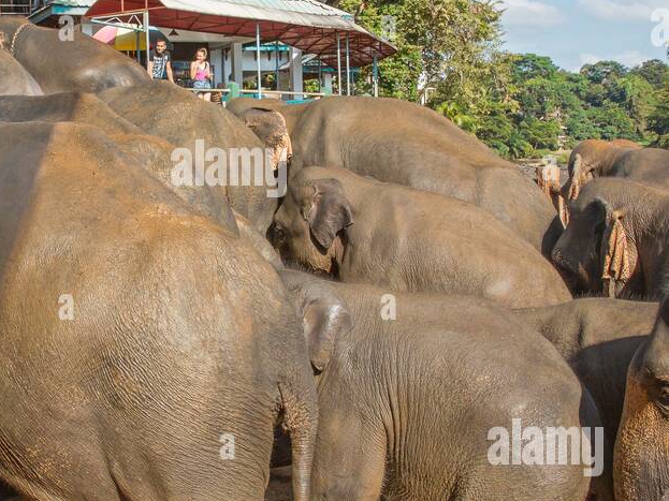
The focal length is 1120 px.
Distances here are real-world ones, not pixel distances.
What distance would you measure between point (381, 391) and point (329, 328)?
1.31 ft

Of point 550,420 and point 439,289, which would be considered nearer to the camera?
point 550,420

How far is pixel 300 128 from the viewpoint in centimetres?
1111

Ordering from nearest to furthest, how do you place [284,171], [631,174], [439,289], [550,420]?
[550,420] → [439,289] → [284,171] → [631,174]

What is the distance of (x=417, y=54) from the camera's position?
33.5 meters

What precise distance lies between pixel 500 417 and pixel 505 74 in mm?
33899

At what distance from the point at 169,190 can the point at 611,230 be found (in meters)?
4.37

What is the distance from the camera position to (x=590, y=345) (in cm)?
588

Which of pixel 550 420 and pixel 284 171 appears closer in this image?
pixel 550 420

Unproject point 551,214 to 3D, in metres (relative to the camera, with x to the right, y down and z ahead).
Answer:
(1.86, -0.32, 9.86)

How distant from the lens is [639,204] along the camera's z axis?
8.32 metres

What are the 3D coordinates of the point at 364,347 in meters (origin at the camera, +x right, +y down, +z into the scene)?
(0.14, 0.47, 5.56)

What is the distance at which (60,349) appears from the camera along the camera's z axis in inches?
166

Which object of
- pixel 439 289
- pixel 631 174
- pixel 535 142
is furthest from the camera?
pixel 535 142

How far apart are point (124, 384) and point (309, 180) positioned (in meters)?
4.18

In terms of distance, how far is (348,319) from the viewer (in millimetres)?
5594

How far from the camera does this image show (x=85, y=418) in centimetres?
424

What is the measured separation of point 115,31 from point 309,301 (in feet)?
55.3

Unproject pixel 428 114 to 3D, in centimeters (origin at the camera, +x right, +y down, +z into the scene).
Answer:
(91, -133, 1102)

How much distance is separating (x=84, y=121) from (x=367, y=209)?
273 cm

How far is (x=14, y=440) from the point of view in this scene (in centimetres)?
438

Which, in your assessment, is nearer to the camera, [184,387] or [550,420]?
[184,387]

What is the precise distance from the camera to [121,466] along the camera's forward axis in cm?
424
